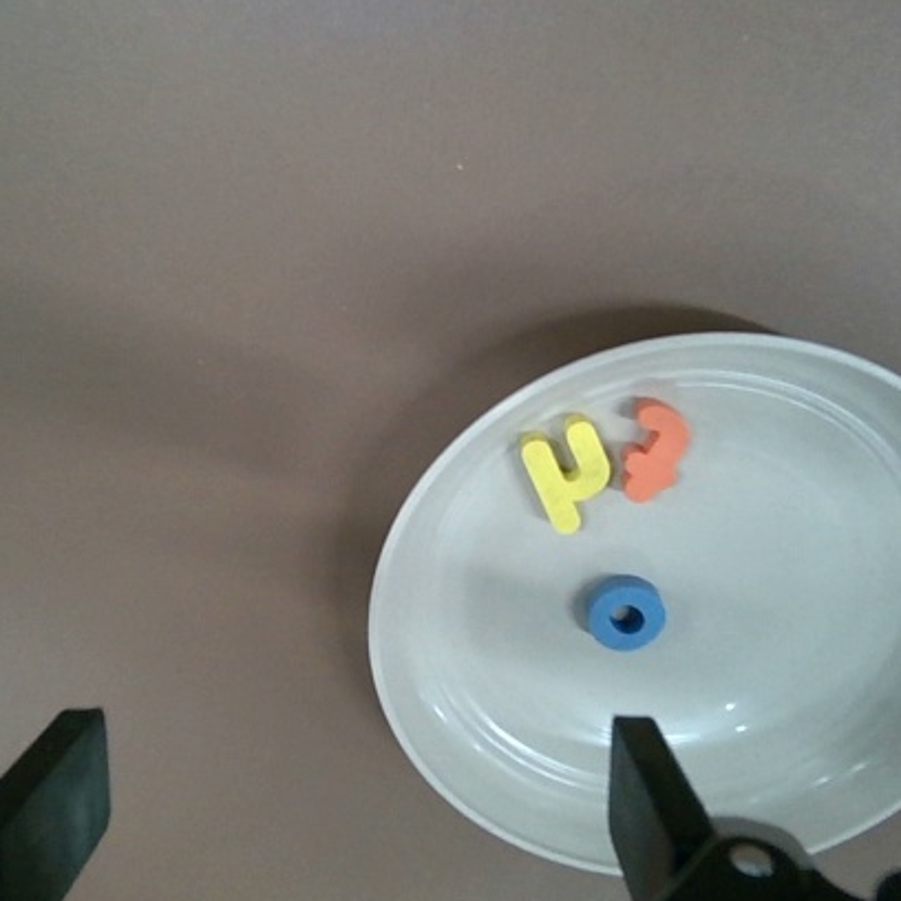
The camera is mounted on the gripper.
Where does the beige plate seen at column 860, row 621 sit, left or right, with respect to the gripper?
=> right
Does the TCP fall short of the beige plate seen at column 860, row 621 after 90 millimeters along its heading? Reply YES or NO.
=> YES
